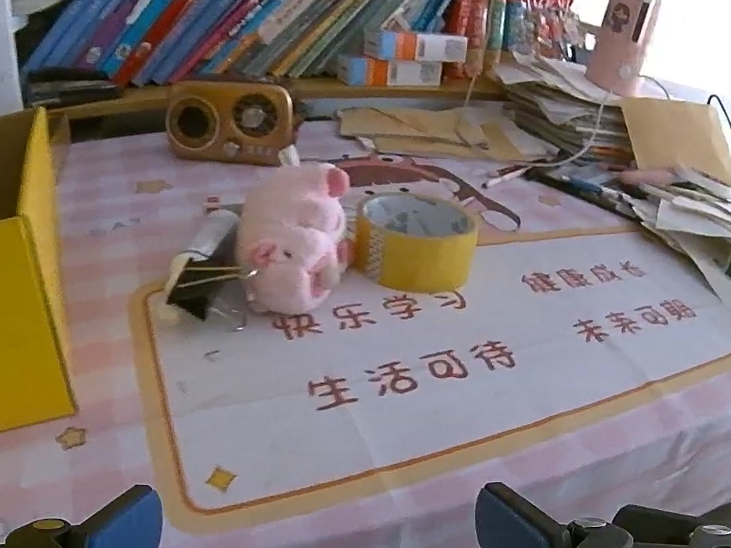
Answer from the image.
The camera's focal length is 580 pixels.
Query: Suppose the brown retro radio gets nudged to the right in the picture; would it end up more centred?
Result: Yes.
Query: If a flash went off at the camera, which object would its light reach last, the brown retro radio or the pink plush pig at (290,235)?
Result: The brown retro radio.
